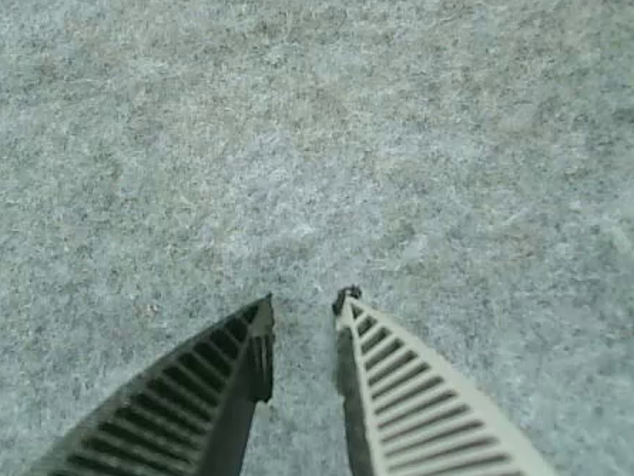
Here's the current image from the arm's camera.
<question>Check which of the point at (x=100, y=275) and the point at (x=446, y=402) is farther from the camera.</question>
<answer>The point at (x=100, y=275)</answer>
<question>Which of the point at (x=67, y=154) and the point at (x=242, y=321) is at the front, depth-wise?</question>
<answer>The point at (x=242, y=321)</answer>
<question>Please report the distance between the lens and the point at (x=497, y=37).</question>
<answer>Around 16.9 centimeters</answer>
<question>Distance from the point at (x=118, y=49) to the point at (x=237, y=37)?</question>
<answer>Around 4.2 centimeters</answer>
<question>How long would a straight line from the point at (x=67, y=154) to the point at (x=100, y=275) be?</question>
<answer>Around 4.3 centimeters</answer>
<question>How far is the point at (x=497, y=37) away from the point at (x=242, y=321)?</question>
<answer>Around 10.2 centimeters</answer>
